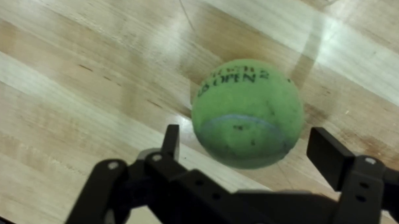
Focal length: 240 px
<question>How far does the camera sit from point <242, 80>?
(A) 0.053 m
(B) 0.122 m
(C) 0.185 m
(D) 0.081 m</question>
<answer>B</answer>
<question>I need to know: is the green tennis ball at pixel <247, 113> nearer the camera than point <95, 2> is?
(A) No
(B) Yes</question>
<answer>B</answer>
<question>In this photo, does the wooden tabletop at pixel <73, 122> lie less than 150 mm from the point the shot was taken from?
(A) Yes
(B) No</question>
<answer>B</answer>
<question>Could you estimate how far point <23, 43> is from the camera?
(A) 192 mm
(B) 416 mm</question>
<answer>A</answer>
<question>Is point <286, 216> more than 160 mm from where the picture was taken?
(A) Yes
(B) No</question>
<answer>B</answer>
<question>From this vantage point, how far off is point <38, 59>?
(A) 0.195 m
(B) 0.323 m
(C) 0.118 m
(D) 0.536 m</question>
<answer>A</answer>
